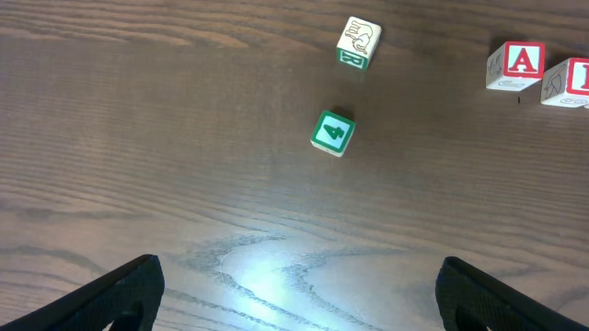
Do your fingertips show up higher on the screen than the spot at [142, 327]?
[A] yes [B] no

A

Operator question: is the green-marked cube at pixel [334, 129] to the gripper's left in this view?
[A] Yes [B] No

B

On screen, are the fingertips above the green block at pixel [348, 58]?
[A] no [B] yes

A

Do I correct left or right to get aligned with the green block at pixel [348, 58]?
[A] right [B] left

A

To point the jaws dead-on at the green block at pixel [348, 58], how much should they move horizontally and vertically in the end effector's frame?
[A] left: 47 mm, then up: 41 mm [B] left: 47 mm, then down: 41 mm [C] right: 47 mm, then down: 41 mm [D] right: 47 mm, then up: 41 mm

D

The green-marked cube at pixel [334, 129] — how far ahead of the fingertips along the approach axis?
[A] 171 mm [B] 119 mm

A

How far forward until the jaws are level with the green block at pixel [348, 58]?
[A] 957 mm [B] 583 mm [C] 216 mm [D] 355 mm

C

